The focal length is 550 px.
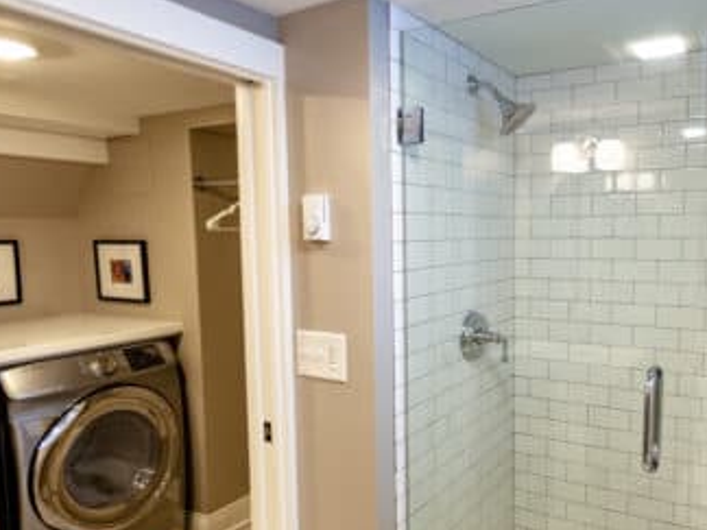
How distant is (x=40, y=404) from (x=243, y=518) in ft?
4.28

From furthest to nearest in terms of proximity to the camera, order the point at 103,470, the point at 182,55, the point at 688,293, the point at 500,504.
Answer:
the point at 103,470
the point at 500,504
the point at 688,293
the point at 182,55

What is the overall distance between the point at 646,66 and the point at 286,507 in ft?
6.30

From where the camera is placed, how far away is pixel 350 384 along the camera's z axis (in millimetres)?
1648

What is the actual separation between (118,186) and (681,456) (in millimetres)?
3042

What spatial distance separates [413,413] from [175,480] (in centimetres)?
166

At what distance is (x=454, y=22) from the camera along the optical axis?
1774mm

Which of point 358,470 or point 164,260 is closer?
point 358,470

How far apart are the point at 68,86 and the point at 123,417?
1436 mm

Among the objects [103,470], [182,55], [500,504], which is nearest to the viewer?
[182,55]

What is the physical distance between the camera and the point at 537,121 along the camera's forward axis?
2129 mm

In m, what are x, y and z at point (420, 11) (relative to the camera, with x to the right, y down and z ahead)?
(0.22, -0.76, 1.67)

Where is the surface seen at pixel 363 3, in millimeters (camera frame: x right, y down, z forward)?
(44, -716, 1561)

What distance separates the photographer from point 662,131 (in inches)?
71.9

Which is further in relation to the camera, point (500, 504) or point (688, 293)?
point (500, 504)

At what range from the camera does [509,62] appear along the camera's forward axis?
2.02m

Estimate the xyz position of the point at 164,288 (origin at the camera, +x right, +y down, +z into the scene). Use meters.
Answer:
(-0.93, 0.13, 3.06)

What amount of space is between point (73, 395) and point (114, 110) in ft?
4.48

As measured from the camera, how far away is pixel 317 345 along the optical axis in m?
1.71

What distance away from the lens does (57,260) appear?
3406mm

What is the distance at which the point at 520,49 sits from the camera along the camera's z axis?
6.28ft

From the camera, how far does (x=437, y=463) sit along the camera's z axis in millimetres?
1902

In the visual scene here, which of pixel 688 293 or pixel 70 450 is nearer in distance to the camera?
pixel 688 293
